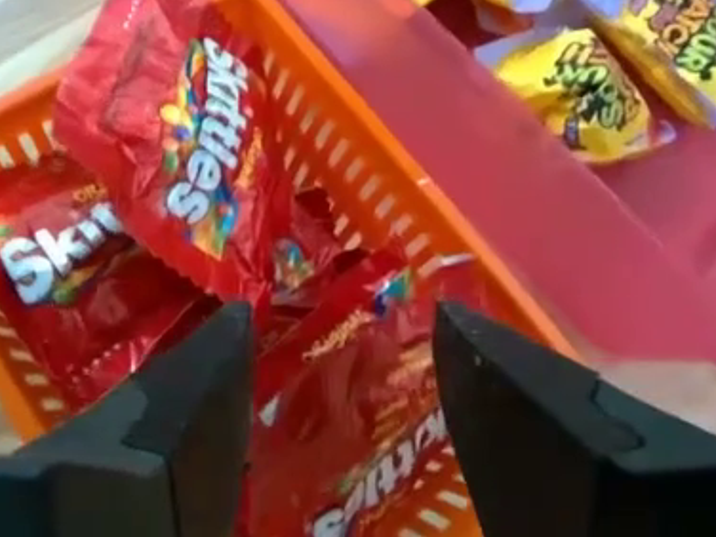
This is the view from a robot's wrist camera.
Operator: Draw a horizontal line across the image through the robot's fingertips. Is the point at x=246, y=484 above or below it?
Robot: below
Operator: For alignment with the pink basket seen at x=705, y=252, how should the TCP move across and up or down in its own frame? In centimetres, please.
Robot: right 14.8 cm; down 3.6 cm
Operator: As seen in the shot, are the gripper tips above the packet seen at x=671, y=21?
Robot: no
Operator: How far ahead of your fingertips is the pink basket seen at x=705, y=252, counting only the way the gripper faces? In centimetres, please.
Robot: ~11.9 cm
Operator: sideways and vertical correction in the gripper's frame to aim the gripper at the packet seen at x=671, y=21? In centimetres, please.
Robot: right 14.2 cm; up 4.6 cm
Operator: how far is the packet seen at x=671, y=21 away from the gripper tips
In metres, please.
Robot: ~0.220 m
